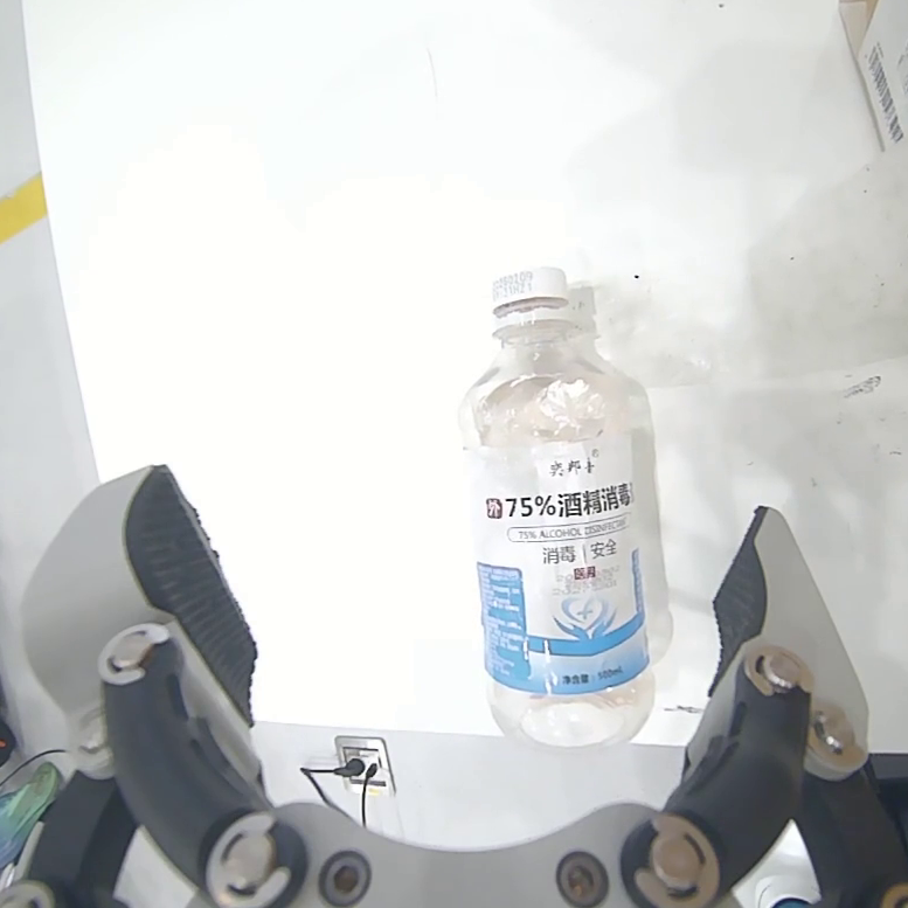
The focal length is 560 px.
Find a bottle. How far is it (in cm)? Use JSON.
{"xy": [555, 430], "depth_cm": 19.1}
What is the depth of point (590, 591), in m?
0.194
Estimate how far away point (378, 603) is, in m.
0.295
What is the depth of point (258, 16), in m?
0.274
